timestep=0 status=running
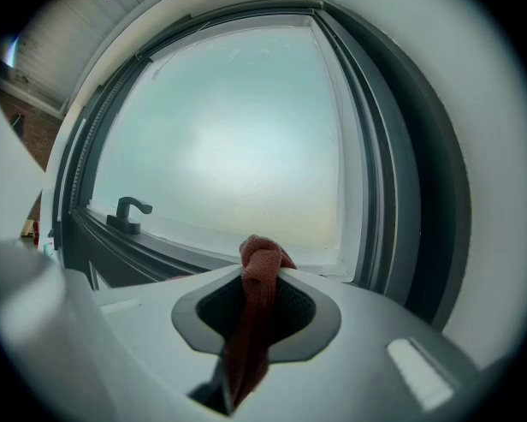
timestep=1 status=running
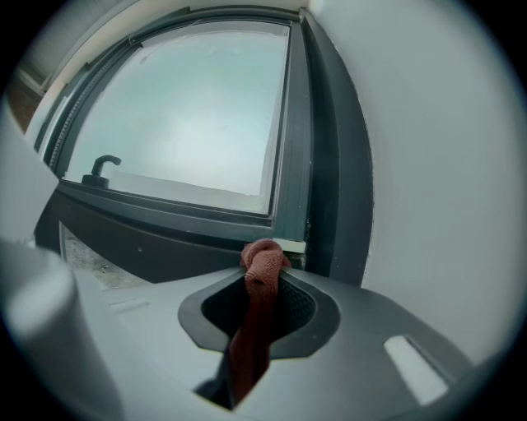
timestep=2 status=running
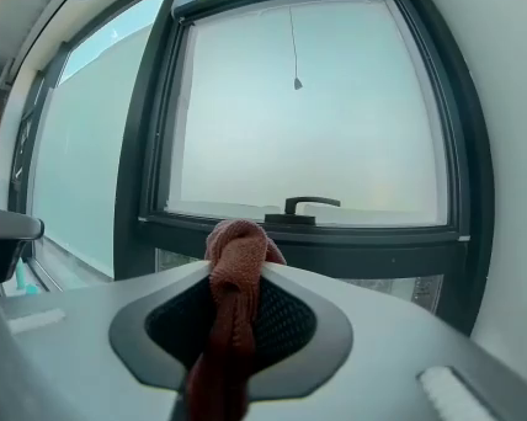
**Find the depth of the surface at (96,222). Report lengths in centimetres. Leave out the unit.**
65.9

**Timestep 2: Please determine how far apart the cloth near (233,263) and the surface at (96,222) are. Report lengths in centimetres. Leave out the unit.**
92.7

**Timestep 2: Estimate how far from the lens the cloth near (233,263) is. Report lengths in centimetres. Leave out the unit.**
9.1

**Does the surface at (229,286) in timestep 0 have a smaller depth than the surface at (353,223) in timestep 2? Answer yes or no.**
yes

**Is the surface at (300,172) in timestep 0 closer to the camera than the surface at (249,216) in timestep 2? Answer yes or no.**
yes

